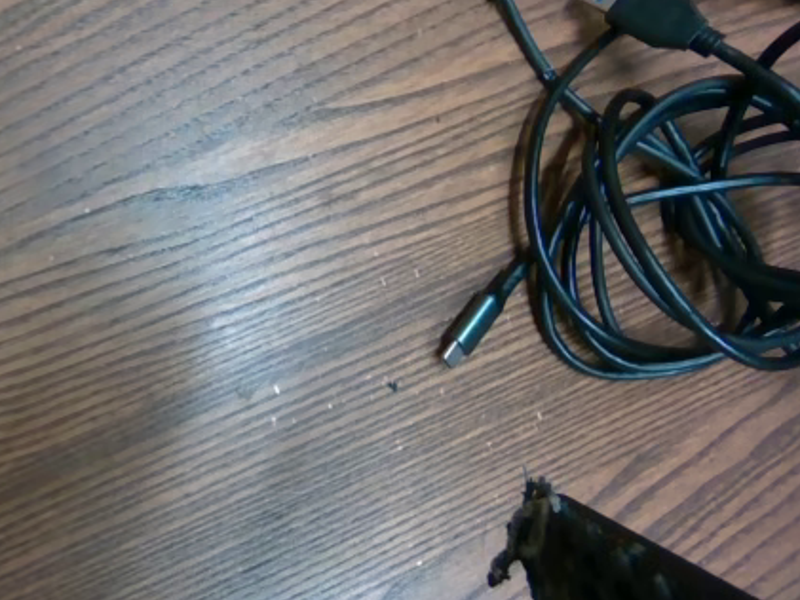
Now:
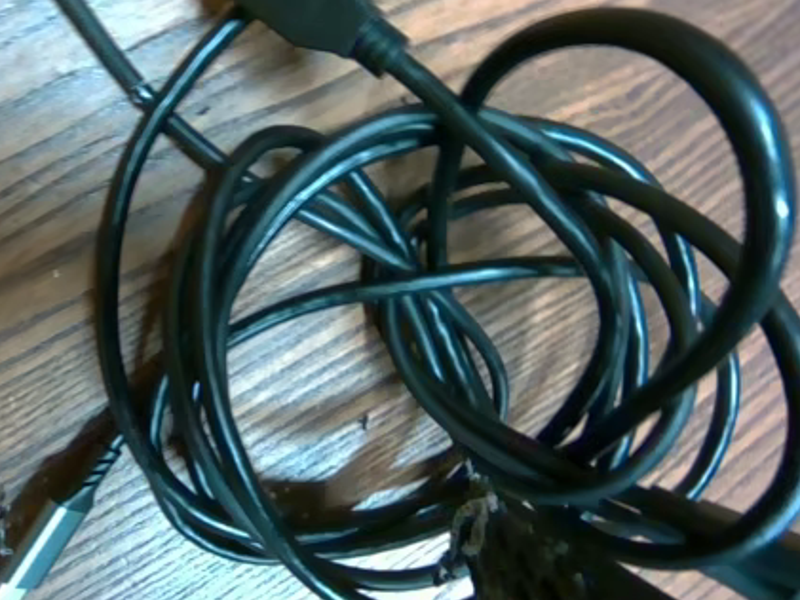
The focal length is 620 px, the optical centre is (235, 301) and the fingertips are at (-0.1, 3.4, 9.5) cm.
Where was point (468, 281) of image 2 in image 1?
[742, 185]
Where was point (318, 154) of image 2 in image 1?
[652, 107]
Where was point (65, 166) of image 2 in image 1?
[502, 109]
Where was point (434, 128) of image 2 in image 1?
[727, 91]
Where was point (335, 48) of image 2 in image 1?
[679, 44]
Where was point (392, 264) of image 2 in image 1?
[690, 175]
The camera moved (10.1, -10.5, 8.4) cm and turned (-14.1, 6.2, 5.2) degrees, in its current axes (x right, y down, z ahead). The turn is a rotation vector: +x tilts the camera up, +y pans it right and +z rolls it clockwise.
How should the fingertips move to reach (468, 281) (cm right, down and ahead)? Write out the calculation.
Match in image 1: (742, 185)
Lens distortion: small
With the camera's turn undone = (742, 185) rotated by (14.1, -6.2, -5.2) degrees = (657, -12)
Shift in y = -12 − 281 = -293 px
Pixels from centre = -12 − 301 = -313 px
Depth = (focal length × move down − pixels from centre × move ahead) ÷ shift = (620 × (-10.5) − (-313) × 8.4) ÷ (-293) = (-6510 − (-2629.2)) ÷ (-293) = -3880.8 ÷ (-293) = 13.2 cm
Right of the camera = (x − centre x) × depth ÷ focal length = (468 − 235) × 13.2 ÷ 620 = 5.0 cm
Down from the camera = (y − centre y) × depth ÷ focal length = (281 − 301) × 13.2 ÷ 620 = -0.4 cm
From the fingertips = (right, down, depth) − fingertips = (5.0, -0.4, 13.2) − (-0.1, 3.4, 9.5) = (5.1, -3.8, 3.7) cm
Between the fingers? no
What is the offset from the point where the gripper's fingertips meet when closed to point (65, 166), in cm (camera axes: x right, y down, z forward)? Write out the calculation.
Match in image 1: (502, 109)
Lens distortion: small
With the camera's turn undone = (502, 109) rotated by (14.1, -6.2, -5.2) degrees = (425, -87)
Shift in x = 425 − 65 = 360 px
Pixels from centre = 425 − 235 = 190 px
Depth = (focal length × move right − pixels from centre × move ahead) ÷ shift = (620 × 10.1 − 190 × 8.4) ÷ 360 = (6262 − 1596) ÷ 360 = 4666 ÷ 360 = 13.0 cm
Right of the camera = (x − centre x) × depth ÷ focal length = (65 − 235) × 13.0 ÷ 620 = -3.6 cm
Down from the camera = (y − centre y) × depth ÷ focal length = (166 − 301) × 13.0 ÷ 620 = -2.8 cm
From the fingertips = (right, down, depth) − fingertips = (-3.6, -2.8, 13.0) − (-0.1, 3.4, 9.5) = (-3.5, -6.2, 3.5) cm
Between the fingers? no
